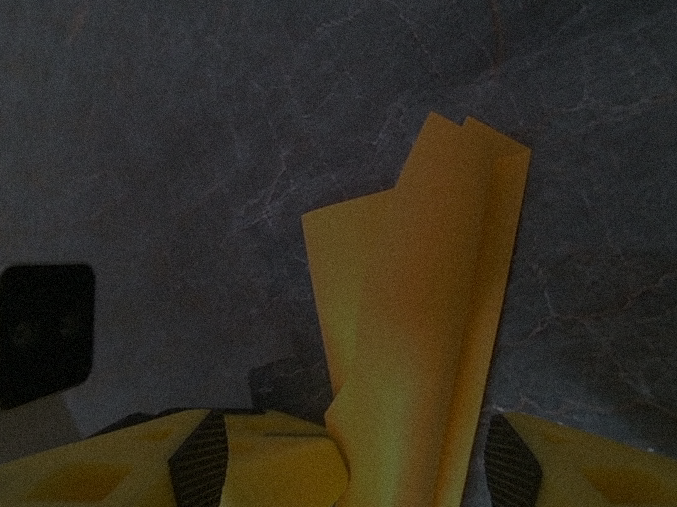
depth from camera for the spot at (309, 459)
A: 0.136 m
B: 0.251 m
A
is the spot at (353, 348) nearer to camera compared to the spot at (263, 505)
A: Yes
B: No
B
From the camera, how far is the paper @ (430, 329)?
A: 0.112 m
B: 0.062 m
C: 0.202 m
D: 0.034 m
A
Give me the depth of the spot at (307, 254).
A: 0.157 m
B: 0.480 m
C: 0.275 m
A
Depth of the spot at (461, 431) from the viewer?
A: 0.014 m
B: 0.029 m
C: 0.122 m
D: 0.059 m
C
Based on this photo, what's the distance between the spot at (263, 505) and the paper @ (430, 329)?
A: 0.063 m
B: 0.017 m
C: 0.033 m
A
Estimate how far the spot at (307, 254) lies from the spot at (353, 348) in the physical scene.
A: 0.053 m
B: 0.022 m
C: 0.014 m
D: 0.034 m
D
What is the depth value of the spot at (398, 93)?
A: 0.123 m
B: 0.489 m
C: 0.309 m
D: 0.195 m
A
